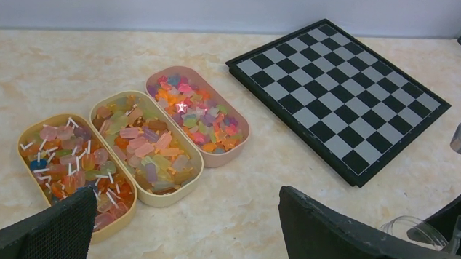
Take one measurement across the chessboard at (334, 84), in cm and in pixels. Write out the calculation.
Real span ≈ 31.2 cm
Edges: (284, 37), (403, 148)
Span in pixels = √((403 - 284)² + (148 - 37)²) = 163 px
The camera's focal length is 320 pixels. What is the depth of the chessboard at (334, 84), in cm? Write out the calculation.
Depth = focal length · real span / span in pixels = 320 · 31.2 / 163 = 61.3 cm
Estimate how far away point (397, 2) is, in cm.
71.1
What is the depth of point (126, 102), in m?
0.49
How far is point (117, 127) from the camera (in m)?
0.47
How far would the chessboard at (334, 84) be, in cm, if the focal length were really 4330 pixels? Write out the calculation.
Depth = focal length · real span / span in pixels = 4330 · 31.2 / 163 = 828.8 cm
